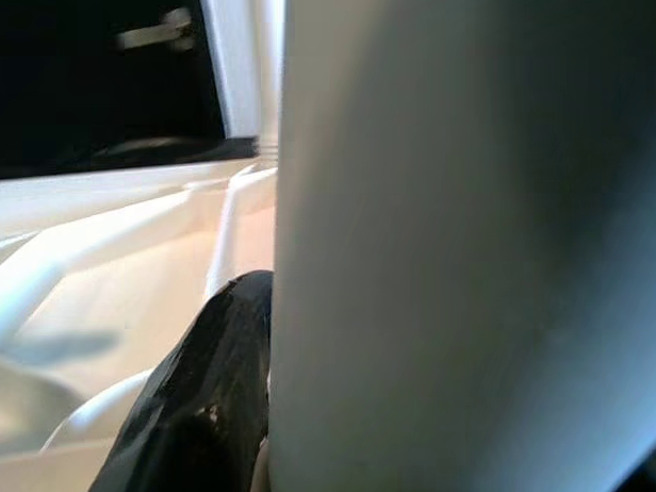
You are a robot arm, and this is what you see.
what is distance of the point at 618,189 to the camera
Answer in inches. 1.7 inches.
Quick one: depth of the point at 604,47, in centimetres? 3.9 centimetres.
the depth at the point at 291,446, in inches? 2.5 inches.
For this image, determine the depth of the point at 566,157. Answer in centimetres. 4.4 centimetres.
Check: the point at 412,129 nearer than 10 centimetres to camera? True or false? True.
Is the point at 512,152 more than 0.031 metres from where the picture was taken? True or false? True.
